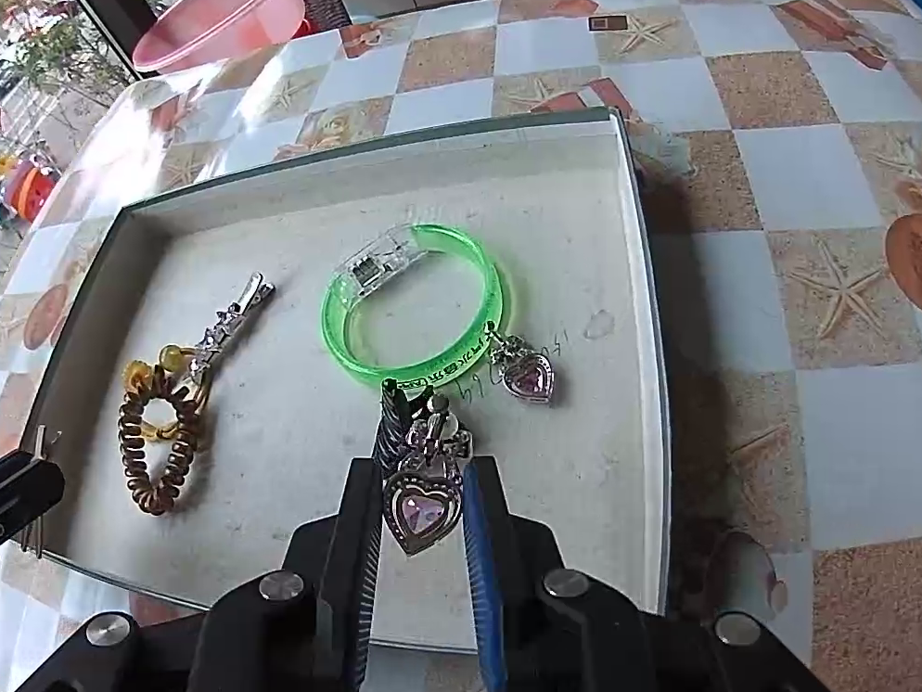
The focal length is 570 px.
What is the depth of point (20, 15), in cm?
79.6
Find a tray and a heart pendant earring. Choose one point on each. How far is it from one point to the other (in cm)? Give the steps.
Tray: pixel (544, 187), depth ≈ 25.5 cm
Heart pendant earring: pixel (523, 367), depth ≈ 20.3 cm
Gap in the image plane ≈ 8.2 cm
Depth gap = 25.5 - 20.3 = 5.2 cm
Straight-line distance = √(gap in the image plane² + depth gap²) = √(8.2² + 5.2²) = 9.7 cm
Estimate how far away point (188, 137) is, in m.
0.399
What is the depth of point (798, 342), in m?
0.179
